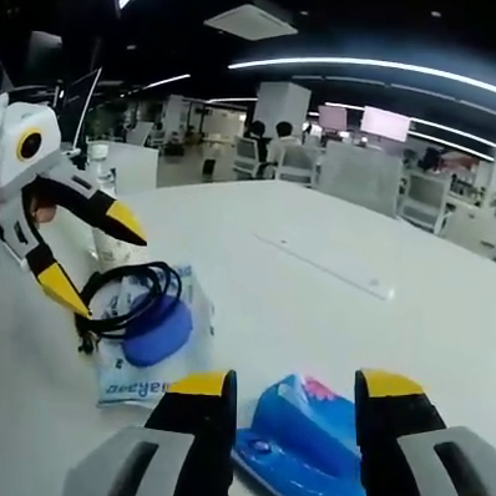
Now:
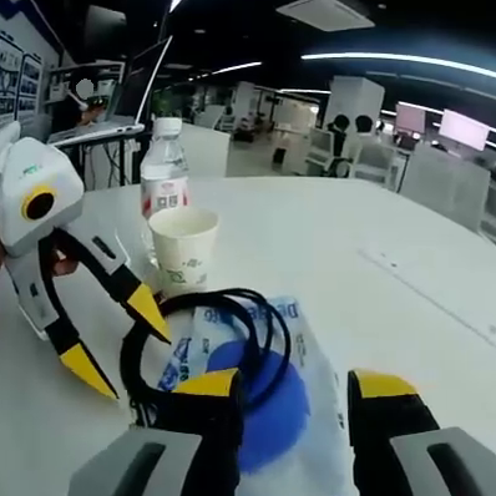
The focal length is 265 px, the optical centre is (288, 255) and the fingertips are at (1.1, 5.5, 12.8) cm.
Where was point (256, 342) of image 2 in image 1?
[159, 290]
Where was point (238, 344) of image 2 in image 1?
[146, 293]
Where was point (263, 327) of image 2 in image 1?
[164, 281]
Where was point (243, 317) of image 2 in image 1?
[153, 277]
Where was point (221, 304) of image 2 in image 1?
[140, 272]
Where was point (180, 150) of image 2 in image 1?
[109, 169]
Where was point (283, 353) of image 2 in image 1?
[177, 296]
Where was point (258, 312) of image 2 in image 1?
[164, 274]
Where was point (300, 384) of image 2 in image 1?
[187, 315]
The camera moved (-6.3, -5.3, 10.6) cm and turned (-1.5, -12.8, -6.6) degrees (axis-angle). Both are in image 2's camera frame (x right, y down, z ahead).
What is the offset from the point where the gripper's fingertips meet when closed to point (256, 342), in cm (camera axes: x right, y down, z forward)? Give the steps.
Same point in image 1: (159, 290)
Lens distortion: large, but it has little effect on this depth
With the camera's turn undone = (159, 290) rotated by (1.5, 12.8, 6.6) degrees = (224, 270)
Parallax in y = 270 - 342 = -72 px
Pixels from centre = 270 - 255 = 15 px
Depth = (focal length * move down - pixels from centre * move ahead) / parallax = (265 * (-5.3) - 15 * 10.6) / (-72) = (-1404.5 - 159) / (-72) = -1563.5 / (-72) = 21.7 cm
Right of the camera ≈ -2.8 cm
Down from the camera ≈ 7.4 cm
From the fingertips = (right, down, depth) - fingertips = (-2.8, 7.4, 21.7) - (1.1, 5.5, 12.8) = (-3.9, 1.9, 8.9) cm
If I closed now, would that point be between the fingertips? no
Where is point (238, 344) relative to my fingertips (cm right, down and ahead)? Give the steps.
Same point in image 1: (146, 293)
Lens distortion: large, but it has little effect on this depth
With the camera's turn undone = (146, 293) rotated by (1.5, 12.8, 6.6) degrees = (213, 271)
Parallax in y = 271 - 344 = -73 px
Pixels from centre = 271 - 255 = 16 px
Depth = (focal length * move down - pixels from centre * move ahead) / parallax = (265 * (-5.3) - 16 * 10.6) / (-73) = (-1404.5 - 169.6) / (-73) = -1574.1 / (-73) = 21.6 cm
Right of the camera ≈ -4.4 cm
Down from the camera ≈ 7.6 cm
From the fingertips = (right, down, depth) - fingertips = (-4.4, 7.6, 21.6) - (1.1, 5.5, 12.8) = (-5.5, 2.1, 8.8) cm
If I closed now, would that point be between the fingertips? no
